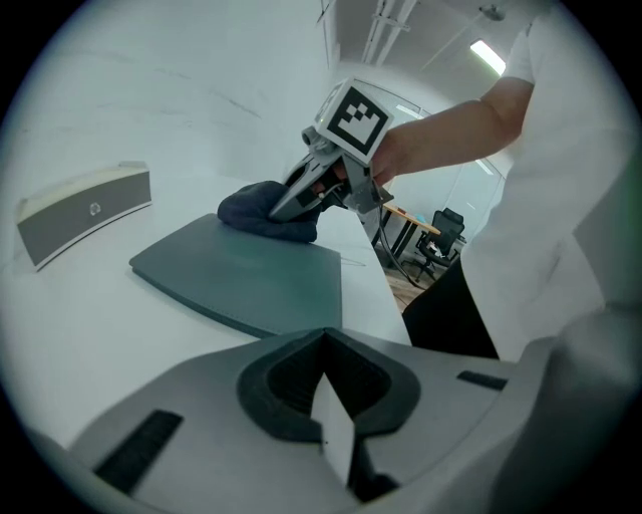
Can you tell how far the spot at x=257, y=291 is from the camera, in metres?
0.124 metres.
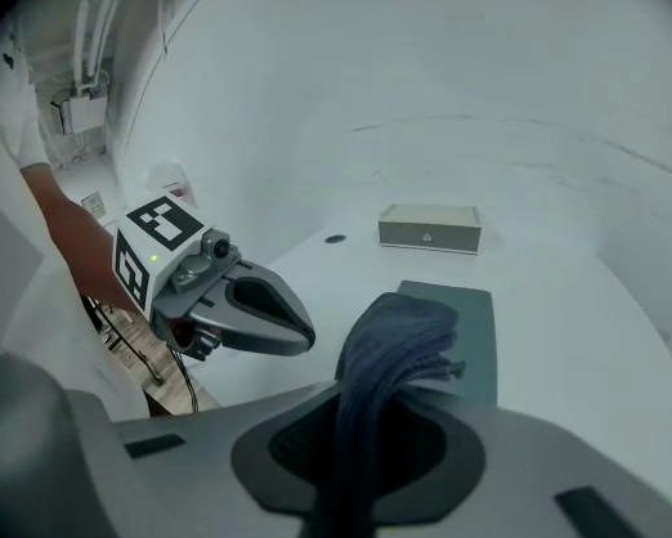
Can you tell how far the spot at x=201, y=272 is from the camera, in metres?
0.158 metres.
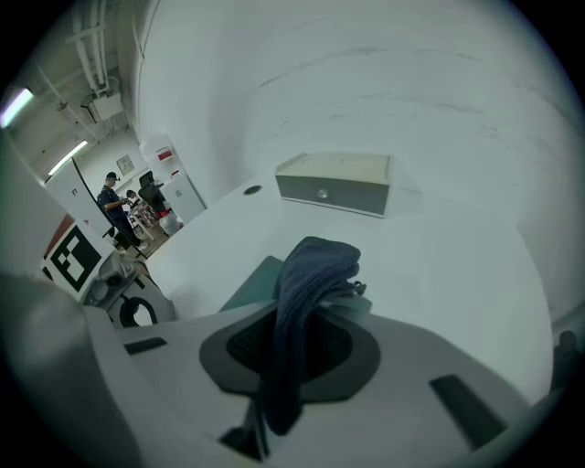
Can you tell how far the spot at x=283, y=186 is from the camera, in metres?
0.307 metres.
